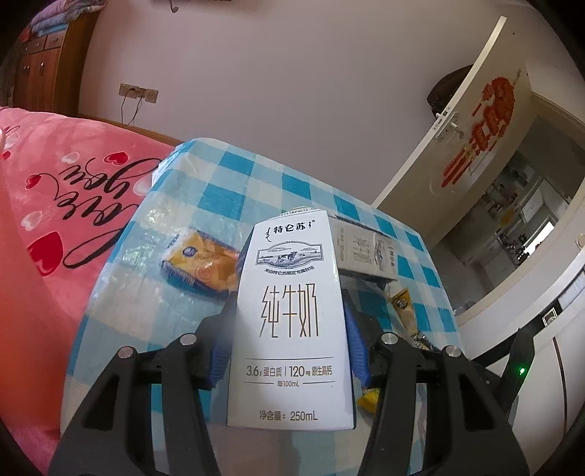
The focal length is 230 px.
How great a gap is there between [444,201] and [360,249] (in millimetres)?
1471

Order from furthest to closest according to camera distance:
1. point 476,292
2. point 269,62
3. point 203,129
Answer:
point 476,292 → point 203,129 → point 269,62

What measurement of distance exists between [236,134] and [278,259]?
4.555ft

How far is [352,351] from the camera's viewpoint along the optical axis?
84 mm

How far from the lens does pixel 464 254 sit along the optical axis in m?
2.828

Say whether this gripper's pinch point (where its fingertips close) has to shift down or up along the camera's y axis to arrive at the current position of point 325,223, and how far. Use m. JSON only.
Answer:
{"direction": "up", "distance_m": 0.045}

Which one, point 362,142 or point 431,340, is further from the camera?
point 362,142

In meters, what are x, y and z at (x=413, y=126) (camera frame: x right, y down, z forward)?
(0.828, -0.744, 1.188)

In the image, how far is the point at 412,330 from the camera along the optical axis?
256 mm

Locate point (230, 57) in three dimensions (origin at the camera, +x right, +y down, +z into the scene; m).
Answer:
(-0.332, -1.035, 0.937)

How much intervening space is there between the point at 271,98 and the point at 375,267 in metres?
1.249

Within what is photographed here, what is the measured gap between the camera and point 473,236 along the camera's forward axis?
8.908ft

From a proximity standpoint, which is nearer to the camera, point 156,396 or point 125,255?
point 156,396

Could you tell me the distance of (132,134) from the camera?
0.447 metres

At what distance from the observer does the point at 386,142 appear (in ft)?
4.243

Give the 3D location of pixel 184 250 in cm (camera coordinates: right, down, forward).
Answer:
(-9.9, 1.1, 19.5)

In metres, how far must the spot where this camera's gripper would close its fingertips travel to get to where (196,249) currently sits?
0.116

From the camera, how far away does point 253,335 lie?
0.097 m

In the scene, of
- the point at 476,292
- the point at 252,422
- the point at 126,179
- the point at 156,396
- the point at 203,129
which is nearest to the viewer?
the point at 252,422

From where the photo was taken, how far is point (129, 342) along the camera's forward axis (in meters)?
0.129

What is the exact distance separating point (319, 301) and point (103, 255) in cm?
32.3

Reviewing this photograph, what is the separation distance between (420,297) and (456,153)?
1.120m

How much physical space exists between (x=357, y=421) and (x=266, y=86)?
1420 millimetres

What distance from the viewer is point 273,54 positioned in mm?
937

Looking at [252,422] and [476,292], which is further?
[476,292]

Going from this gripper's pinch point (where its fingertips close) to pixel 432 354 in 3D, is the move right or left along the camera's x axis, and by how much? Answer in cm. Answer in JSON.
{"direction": "right", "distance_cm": 5.7}

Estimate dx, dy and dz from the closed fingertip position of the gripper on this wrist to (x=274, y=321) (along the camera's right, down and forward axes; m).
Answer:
(-0.007, 0.004, -0.031)
